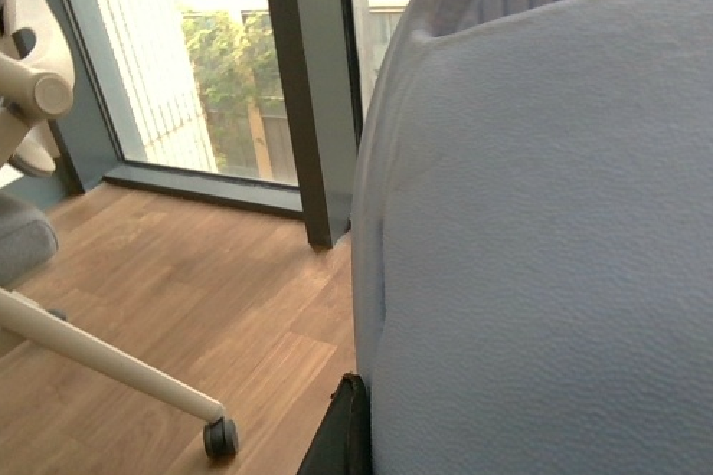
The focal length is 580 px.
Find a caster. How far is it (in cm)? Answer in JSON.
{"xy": [221, 435], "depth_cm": 77.4}
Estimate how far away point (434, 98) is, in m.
0.081
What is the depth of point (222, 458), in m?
0.785
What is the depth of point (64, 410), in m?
0.909
